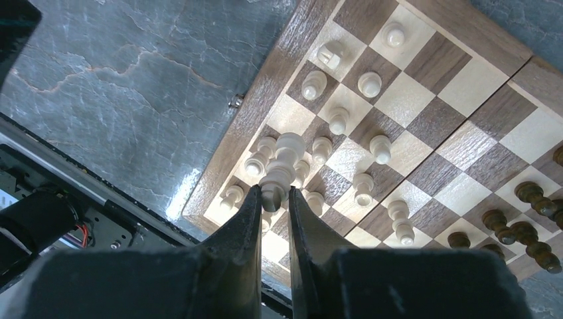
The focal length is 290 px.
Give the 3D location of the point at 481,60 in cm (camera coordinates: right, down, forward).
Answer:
(13.1, -6.5, 18.5)

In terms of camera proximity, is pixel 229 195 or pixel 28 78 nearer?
pixel 229 195

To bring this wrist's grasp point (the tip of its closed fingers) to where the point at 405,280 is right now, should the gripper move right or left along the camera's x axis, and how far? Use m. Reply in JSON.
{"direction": "right", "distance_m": 0.016}

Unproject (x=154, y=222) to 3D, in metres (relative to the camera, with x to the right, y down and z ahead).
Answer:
(-0.161, 0.079, 0.364)

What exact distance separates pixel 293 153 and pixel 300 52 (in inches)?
3.39

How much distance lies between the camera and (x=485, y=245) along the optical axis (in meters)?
0.241

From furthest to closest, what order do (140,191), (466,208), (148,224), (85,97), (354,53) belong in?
(148,224)
(140,191)
(85,97)
(466,208)
(354,53)

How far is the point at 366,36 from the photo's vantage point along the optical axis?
7.65 inches

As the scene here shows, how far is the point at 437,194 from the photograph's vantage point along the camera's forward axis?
0.230m

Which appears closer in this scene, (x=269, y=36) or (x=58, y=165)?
(x=269, y=36)

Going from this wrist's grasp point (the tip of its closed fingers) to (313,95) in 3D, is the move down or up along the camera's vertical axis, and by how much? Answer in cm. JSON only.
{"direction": "up", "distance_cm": 6.5}

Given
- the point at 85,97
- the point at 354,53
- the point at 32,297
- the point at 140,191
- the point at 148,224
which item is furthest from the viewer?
the point at 148,224

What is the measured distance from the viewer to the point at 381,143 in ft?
0.697

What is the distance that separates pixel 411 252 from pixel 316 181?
0.217 metres

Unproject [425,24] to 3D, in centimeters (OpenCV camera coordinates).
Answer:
(9.4, -8.7, 18.3)

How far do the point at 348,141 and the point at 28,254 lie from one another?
1.110ft

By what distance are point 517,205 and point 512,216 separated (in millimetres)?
11

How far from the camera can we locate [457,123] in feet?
0.670

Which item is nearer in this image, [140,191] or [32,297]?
[32,297]

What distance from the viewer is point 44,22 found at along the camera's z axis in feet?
0.889

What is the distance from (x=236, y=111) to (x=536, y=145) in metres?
0.223

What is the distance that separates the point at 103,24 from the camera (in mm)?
259

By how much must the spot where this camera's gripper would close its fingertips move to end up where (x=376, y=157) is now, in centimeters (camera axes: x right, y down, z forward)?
(6.9, -1.9, 5.2)

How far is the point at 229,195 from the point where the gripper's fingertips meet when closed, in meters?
0.121

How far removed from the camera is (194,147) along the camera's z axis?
29.3 centimetres

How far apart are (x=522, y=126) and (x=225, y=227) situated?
8.52 inches

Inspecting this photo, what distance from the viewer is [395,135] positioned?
0.218m
